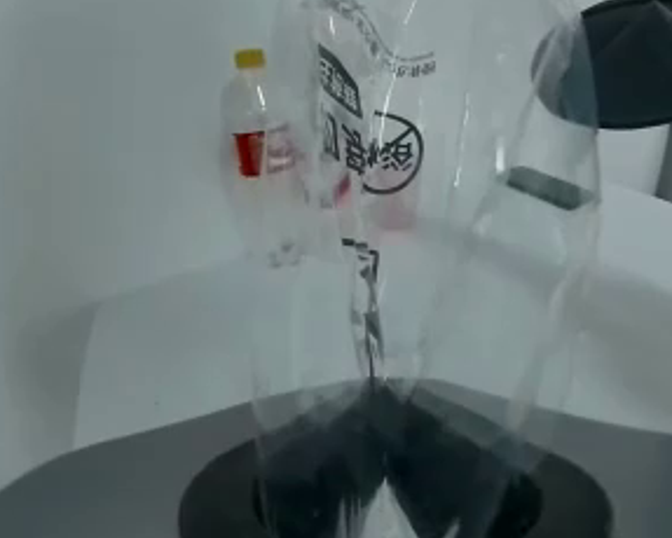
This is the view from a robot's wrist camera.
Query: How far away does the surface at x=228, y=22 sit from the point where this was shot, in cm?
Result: Around 29.2 cm.
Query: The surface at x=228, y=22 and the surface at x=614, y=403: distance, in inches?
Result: Looks like 18.5 in.
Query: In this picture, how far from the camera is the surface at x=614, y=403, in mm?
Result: Around 207 mm.
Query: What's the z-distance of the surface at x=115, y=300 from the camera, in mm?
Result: Approximately 401 mm.
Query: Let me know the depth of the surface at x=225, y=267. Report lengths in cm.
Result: That's 43.8 cm.
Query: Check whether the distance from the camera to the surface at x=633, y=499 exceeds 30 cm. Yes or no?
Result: no
